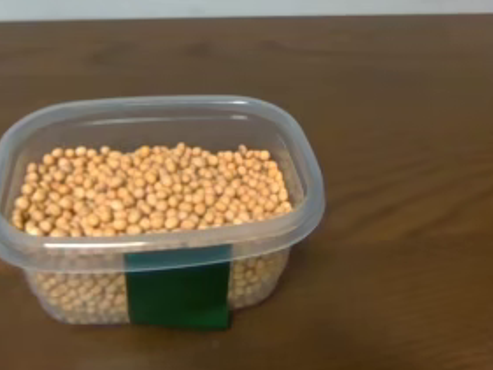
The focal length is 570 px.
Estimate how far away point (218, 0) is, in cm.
61.0
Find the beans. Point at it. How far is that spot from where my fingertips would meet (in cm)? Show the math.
Where the fingertips would meet: pixel (255, 313), depth ~ 9.5 cm
Beans: pixel (153, 190), depth ~ 27.8 cm
Forward = object depth - fingertip depth = 27.8 - 9.5 = 18.3 cm
Right of the fingertips ~ -5.0 cm
Down from the fingertips ~ 0.7 cm
Distance = sqrt(forward**2 + right**2 + down**2) = sqrt(18.3**2 + (-5.0)**2 + 0.7**2) = 19.0 cm
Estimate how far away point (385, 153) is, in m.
0.418
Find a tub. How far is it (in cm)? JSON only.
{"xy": [53, 251], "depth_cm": 23.3}
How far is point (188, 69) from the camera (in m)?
0.517
